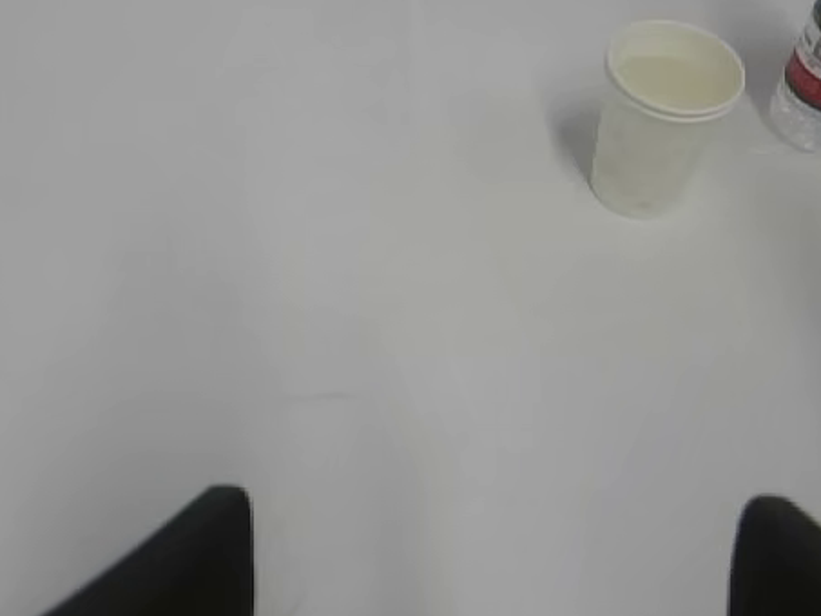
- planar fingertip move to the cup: 3.7 inches right; 0.6 inches up
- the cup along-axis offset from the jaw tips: 14.9 inches
